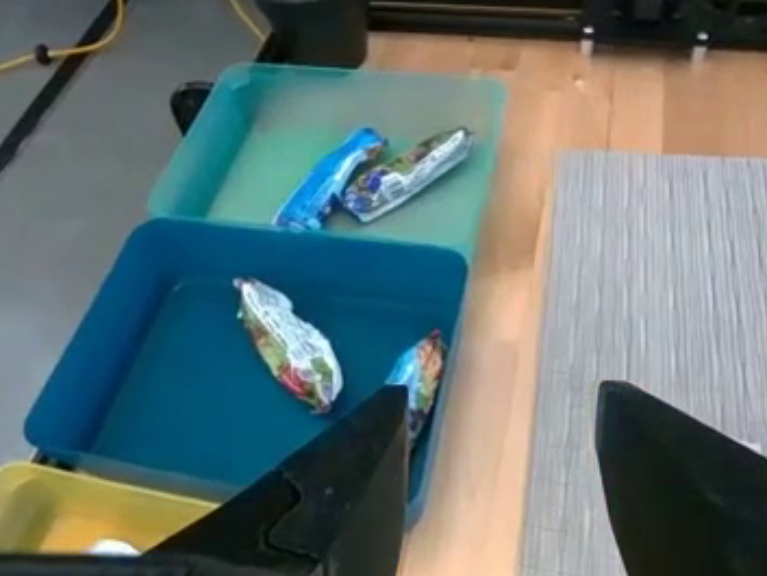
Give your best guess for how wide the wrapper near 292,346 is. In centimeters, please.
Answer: Approximately 3.9 centimeters.
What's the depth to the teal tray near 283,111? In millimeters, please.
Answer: Its depth is about 663 millimeters.
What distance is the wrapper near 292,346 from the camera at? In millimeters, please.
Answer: About 496 millimeters.
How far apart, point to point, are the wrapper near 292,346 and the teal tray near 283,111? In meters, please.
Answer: That's roughly 0.269 meters.
